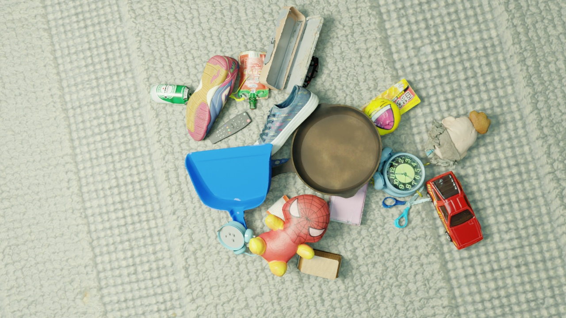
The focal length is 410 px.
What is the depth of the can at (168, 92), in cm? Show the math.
Opposite edges: (150, 92), (190, 94)
Real span parallel to the image plane ≈ 11.0 cm
Apparent span = √((190 - 150)² + (94 - 92)²) = 40 px
Distance from the camera = focal length · real span / apparent span = 410 · 11.0 / 40 = 112.8 cm
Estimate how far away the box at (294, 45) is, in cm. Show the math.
Opposite edges: (298, 11), (272, 89)
Real span parallel to the image plane ≈ 21.6 cm
Apparent span = √((298 - 272)² + (89 - 11)²) = 82 px
Distance from the camera = focal length · real span / apparent span = 410 · 21.6 / 82 = 108.0 cm
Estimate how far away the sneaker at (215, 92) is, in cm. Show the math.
Opposite edges: (231, 57), (191, 136)
Real span parallel to the image plane ≈ 23.8 cm
Apparent span = √((231 - 191)² + (136 - 57)²) = 89 px
Distance from the camera = focal length · real span / apparent span = 410 · 23.8 / 89 = 109.6 cm
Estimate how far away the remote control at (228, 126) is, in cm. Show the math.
Opposite edges: (210, 141), (249, 115)
Real span parallel to the image plane ≈ 12.6 cm
Apparent span = √((249 - 210)² + (141 - 115)²) = 47 px
Distance from the camera = focal length · real span / apparent span = 410 · 12.6 / 47 = 109.9 cm
